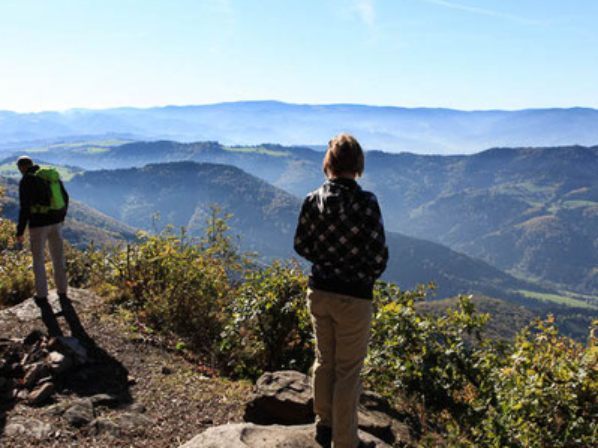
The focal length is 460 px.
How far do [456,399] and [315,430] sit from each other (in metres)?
2.24

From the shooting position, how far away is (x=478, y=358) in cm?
606

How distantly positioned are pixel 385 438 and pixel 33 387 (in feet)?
14.8

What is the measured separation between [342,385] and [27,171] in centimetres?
662

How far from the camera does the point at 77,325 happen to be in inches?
308

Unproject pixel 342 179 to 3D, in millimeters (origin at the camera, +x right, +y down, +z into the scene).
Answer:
(376, -394, 4074)

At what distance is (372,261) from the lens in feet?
13.0

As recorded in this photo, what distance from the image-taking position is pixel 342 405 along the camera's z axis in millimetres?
4102

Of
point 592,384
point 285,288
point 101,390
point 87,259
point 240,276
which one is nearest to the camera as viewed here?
point 592,384

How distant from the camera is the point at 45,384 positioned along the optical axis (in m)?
5.88

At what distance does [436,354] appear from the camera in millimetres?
6075

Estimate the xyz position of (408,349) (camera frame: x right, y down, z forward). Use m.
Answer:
(1.42, 1.65, 6.15)

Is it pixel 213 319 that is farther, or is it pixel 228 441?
pixel 213 319

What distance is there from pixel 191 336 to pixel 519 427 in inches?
221

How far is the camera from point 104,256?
10.8 metres

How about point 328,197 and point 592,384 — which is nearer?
point 328,197

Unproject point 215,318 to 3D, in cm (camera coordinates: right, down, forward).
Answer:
(-160, 179, 868)

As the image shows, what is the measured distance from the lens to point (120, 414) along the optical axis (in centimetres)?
569

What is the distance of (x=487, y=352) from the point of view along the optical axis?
610cm

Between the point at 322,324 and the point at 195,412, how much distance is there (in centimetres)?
290

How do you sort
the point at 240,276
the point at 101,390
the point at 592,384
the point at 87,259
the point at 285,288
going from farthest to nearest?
the point at 87,259
the point at 240,276
the point at 285,288
the point at 101,390
the point at 592,384

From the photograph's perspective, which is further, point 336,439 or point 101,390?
point 101,390

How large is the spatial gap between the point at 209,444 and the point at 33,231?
552cm
